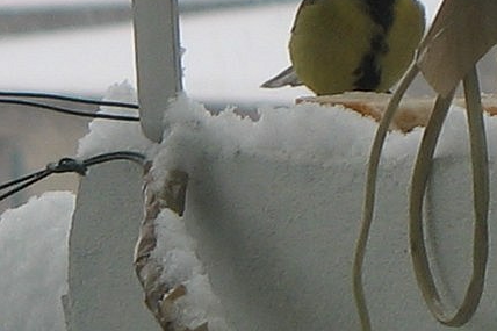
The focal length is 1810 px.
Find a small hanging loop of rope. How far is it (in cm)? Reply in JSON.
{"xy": [479, 206], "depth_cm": 72.3}
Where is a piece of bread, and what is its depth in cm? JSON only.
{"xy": [420, 108], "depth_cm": 80.8}
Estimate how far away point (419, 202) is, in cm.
74.2
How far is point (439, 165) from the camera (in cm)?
74.7
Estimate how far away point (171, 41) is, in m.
0.846
